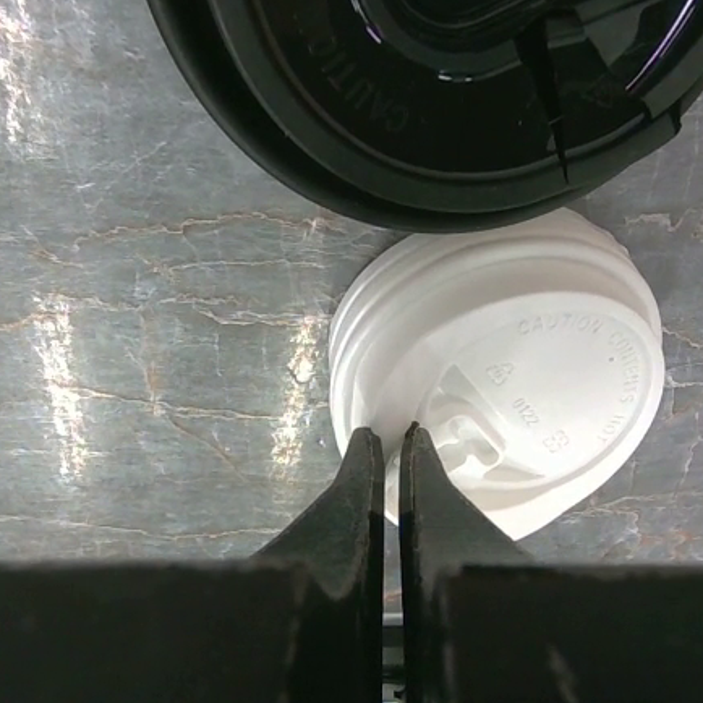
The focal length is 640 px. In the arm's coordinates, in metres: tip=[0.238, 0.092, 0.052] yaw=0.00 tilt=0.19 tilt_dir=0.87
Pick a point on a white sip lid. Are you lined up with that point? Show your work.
White sip lid: pixel (512, 340)
Going straight down, the gripper lands at: (376, 322)
Error right in the picture ≈ 0.026 m
Error up in the picture ≈ 0.025 m (as if seen from straight overhead; perspective puts the point's pixel below the landing spot)
Picture right, in the arm's axes = (cos(yaw), sin(yaw)) = (cos(0.00), sin(0.00)) = (1.000, 0.000)
Picture up, in the arm's axes = (-sin(yaw), cos(yaw)) = (0.000, 1.000)
Move = error right · picture right + error up · picture up = 0.026 · (1.000, 0.000) + 0.025 · (0.000, 1.000) = (0.026, 0.025) m
Goal = tip + move = (0.238, 0.092) + (0.026, 0.025) = (0.264, 0.117) m
Distance to move = √(0.026² + 0.025²) = 0.036 m
Lined up (within 0.02 m)? 0.036 ≥ 0.02, so no
